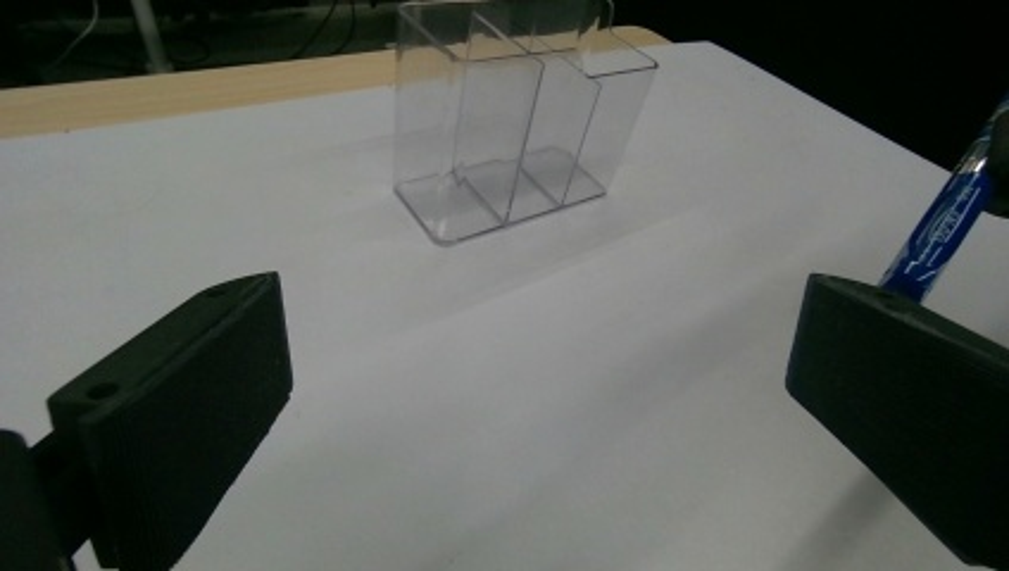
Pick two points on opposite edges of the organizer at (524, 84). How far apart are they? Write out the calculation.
Physical size ≈ 13.3 cm
Opposite edges: (396, 122), (634, 122)
Apparent size = 634 - 396 = 238 px
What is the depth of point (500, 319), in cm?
25.0
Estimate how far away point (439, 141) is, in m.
0.240
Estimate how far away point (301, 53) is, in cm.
171.3
